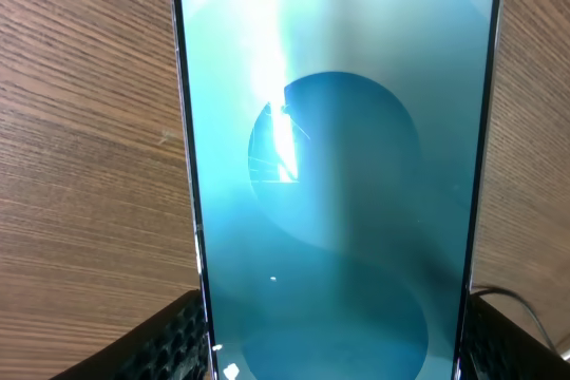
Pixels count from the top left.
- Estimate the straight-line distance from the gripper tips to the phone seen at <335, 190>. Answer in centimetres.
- 3.6 cm
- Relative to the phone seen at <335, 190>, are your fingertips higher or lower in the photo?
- lower
